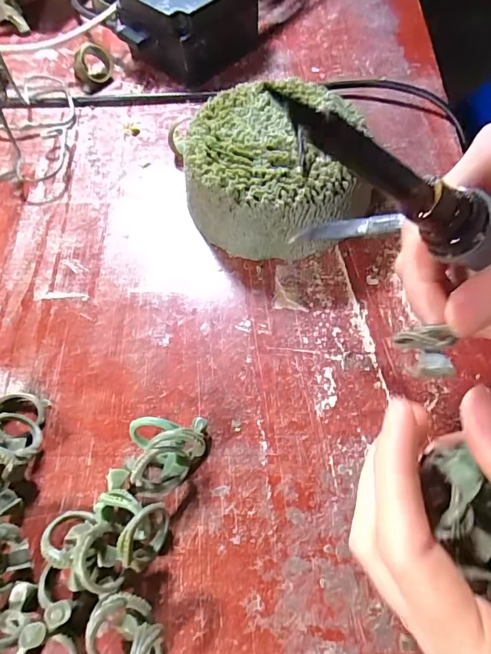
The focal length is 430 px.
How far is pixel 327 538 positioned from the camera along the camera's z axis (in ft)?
0.58

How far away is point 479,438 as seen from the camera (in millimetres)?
120

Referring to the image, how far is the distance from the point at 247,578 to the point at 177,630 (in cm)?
3.2

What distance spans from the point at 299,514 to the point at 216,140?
0.629ft

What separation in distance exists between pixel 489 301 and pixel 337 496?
103mm

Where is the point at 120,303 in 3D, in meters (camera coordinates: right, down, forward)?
(-0.068, -0.013, 0.240)

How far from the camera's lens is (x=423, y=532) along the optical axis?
114mm

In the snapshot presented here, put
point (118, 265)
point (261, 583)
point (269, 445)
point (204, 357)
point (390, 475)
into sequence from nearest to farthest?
point (390, 475) → point (261, 583) → point (269, 445) → point (204, 357) → point (118, 265)

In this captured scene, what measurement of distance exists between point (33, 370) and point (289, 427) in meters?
0.13

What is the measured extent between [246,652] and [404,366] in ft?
0.45

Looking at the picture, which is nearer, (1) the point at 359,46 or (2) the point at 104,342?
(2) the point at 104,342

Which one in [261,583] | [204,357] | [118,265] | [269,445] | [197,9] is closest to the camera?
[261,583]

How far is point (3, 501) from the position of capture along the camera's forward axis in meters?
0.19

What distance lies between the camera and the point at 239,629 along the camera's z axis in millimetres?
165

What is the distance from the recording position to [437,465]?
0.13m

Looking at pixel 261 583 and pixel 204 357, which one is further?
pixel 204 357

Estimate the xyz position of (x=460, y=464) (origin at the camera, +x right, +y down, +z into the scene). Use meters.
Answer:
(0.065, 0.042, 0.126)

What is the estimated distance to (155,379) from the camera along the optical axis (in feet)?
0.71

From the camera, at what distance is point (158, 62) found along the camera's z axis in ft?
1.10

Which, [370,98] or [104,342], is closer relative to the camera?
[104,342]

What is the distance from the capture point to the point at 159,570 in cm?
17.7

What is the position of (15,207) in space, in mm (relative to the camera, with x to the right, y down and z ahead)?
(-143, -75, 280)

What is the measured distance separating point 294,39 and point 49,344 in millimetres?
307
